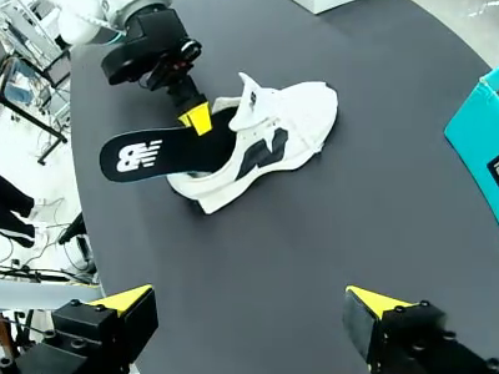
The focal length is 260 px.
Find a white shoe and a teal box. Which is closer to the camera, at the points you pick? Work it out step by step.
White shoe: at (283, 126), depth ≈ 35.5 cm
Teal box: at (472, 129), depth ≈ 28.5 cm
Depths: 28.5 < 35.5
Answer: teal box
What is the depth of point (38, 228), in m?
1.52
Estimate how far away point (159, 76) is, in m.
0.31
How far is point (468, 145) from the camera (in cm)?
31.1
